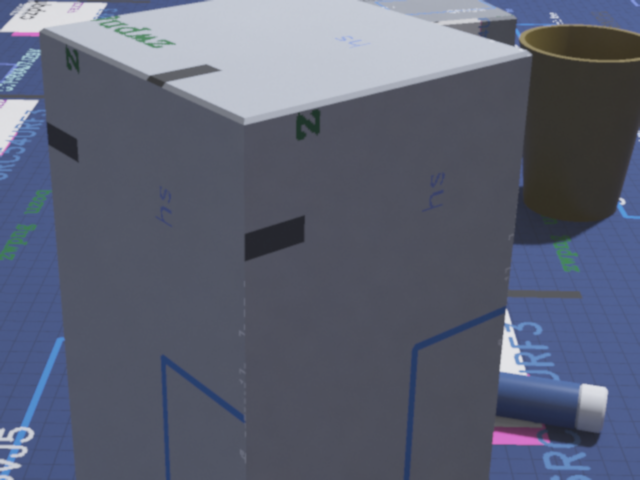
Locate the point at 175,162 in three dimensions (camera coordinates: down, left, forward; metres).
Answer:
(-0.014, 0.025, 0.202)

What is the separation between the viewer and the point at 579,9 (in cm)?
110.0

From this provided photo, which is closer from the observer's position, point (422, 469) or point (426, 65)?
point (426, 65)

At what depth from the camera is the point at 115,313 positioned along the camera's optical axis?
236 millimetres

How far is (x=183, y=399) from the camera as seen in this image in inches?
8.77

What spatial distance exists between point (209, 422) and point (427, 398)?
0.048 meters

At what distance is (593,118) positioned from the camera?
613mm

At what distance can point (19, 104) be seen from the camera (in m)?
0.810

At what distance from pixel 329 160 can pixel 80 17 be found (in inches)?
34.70

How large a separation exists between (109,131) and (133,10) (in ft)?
2.860

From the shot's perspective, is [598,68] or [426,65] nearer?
[426,65]

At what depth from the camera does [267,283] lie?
198mm

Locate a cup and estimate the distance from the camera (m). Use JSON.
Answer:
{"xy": [579, 119], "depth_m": 0.614}

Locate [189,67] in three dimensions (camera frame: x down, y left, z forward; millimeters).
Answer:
(-31, 23, 208)

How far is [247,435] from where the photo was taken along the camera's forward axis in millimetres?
208

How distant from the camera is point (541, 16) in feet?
3.517

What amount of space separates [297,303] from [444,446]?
6.4 centimetres

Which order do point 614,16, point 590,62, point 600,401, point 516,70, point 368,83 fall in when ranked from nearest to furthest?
point 368,83
point 516,70
point 600,401
point 590,62
point 614,16
